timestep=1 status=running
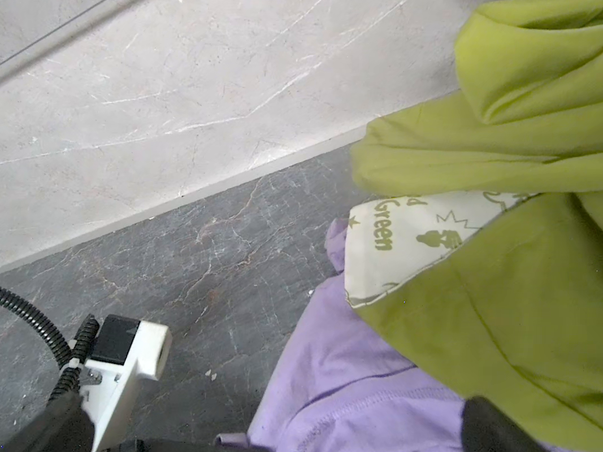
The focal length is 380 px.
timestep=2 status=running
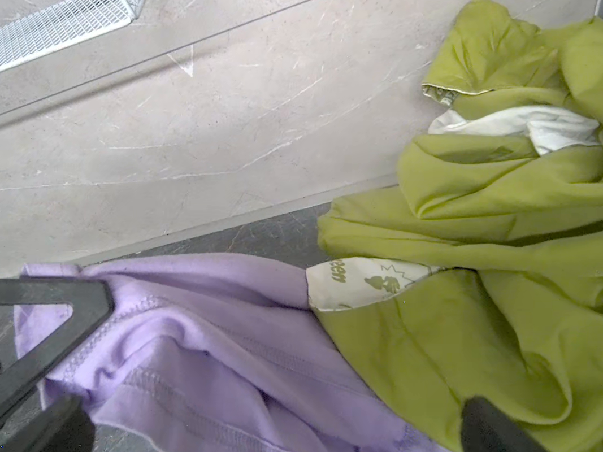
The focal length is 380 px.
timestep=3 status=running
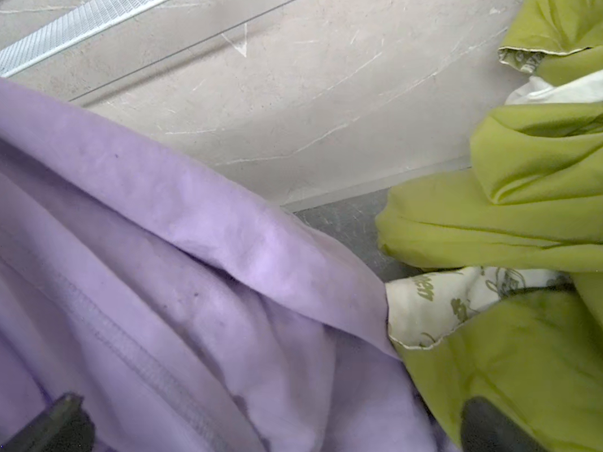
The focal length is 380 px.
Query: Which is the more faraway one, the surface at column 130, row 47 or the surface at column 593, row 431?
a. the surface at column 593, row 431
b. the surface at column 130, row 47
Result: b
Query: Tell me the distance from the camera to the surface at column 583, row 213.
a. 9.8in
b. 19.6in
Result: a
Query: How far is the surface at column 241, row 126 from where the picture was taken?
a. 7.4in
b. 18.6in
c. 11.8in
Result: b
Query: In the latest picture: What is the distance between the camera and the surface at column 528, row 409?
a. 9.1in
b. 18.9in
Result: a
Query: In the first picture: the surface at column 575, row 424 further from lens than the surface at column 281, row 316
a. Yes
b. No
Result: b
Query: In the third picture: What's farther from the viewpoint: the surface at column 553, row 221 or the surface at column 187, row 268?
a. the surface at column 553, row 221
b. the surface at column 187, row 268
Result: a
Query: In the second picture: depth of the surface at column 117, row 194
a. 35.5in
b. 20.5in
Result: b
